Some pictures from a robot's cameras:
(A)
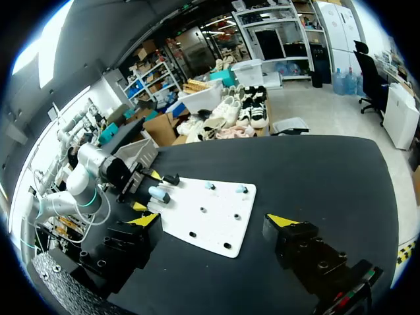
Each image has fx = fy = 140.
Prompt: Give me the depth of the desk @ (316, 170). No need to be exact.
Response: 24 centimetres

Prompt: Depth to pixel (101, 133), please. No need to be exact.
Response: 155 centimetres

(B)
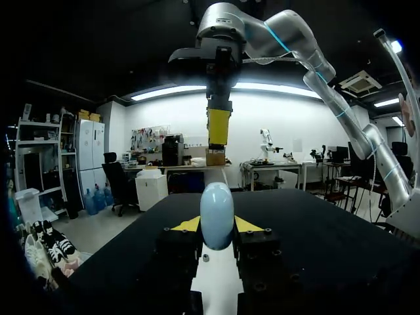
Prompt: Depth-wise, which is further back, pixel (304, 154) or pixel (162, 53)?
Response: pixel (304, 154)

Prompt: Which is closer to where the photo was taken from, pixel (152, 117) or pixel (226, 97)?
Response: pixel (226, 97)

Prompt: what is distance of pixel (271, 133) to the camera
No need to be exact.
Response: 304 centimetres

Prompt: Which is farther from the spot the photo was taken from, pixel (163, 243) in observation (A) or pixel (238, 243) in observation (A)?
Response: pixel (163, 243) in observation (A)

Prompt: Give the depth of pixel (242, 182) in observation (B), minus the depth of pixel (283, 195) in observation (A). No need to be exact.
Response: 288 centimetres

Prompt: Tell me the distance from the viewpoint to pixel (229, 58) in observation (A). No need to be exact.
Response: 132 centimetres

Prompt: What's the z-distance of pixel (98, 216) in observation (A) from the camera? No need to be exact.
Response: 48 centimetres

